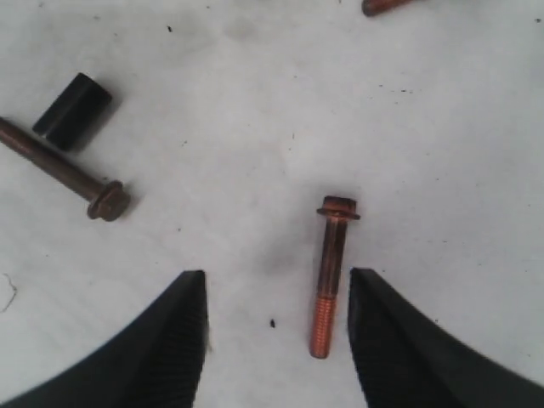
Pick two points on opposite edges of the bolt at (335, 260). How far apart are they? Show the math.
True size ≈ 6.9 cm
Opposite edges: (330, 345), (339, 197)
Size in pixels = √((339 - 330)² + (345 - 197)²) = 148 px
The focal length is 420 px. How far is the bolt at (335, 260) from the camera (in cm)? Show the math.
Depth = focal length · true size / size in pixels = 420 · 6.9 / 148 = 19.6 cm
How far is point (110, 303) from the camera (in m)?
0.194
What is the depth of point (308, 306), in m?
0.201
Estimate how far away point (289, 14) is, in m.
0.209
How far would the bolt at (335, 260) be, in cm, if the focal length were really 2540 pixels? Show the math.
Depth = focal length · true size / size in pixels = 2540 · 6.9 / 148 = 118.4 cm
